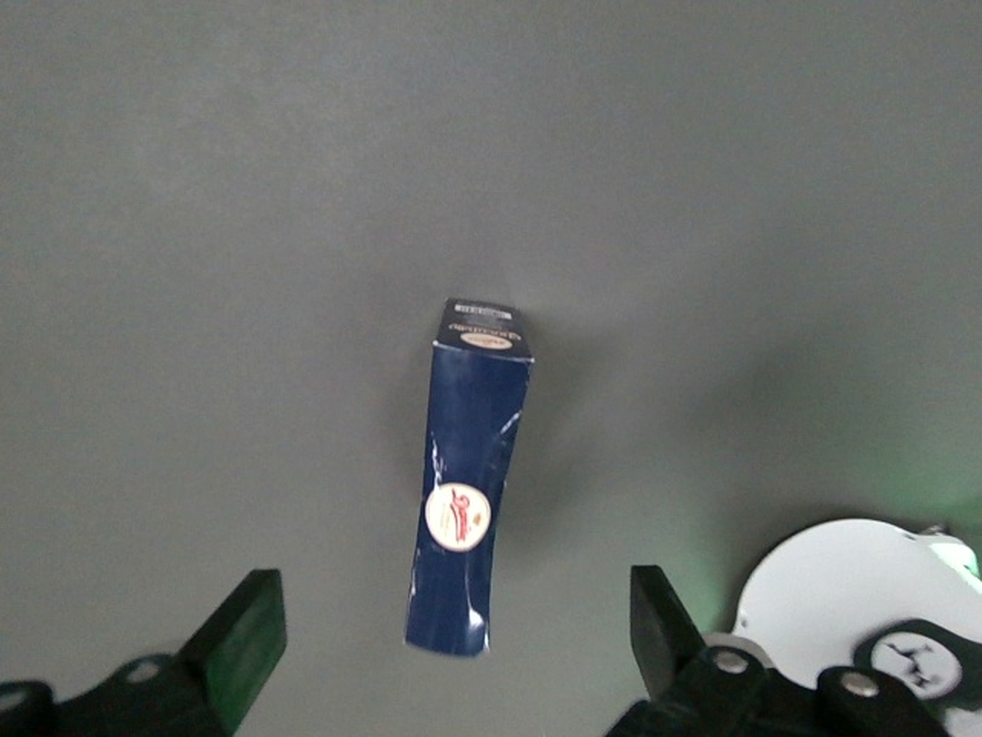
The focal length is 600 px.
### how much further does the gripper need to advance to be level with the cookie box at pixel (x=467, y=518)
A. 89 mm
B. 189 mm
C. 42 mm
A

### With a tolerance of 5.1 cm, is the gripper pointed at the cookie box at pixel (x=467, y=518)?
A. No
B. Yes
B

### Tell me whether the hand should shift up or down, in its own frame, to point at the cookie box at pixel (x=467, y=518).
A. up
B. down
B

